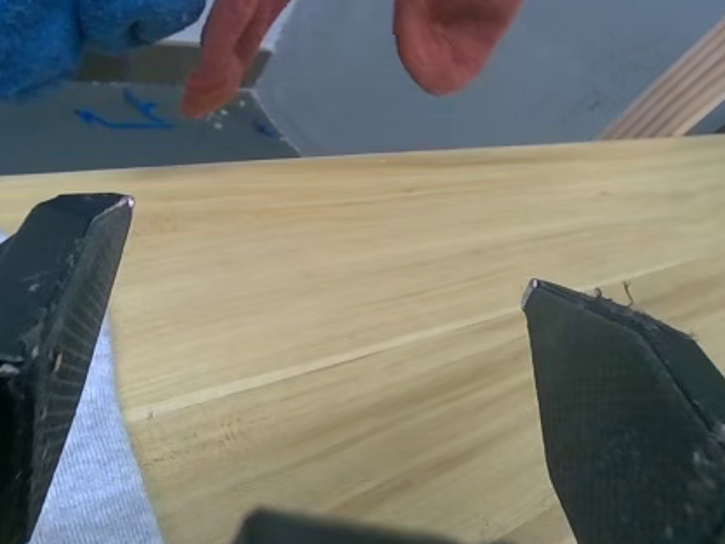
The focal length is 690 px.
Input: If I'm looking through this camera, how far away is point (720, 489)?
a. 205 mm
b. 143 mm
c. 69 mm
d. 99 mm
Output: c
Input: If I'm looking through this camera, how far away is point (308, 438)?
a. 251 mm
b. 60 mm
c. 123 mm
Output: a
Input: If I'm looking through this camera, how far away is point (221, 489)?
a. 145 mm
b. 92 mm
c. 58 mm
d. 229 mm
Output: d
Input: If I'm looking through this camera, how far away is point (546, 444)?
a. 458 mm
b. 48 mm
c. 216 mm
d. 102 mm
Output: d
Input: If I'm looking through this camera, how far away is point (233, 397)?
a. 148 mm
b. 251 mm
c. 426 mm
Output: b
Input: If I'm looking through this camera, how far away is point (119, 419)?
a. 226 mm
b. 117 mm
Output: a
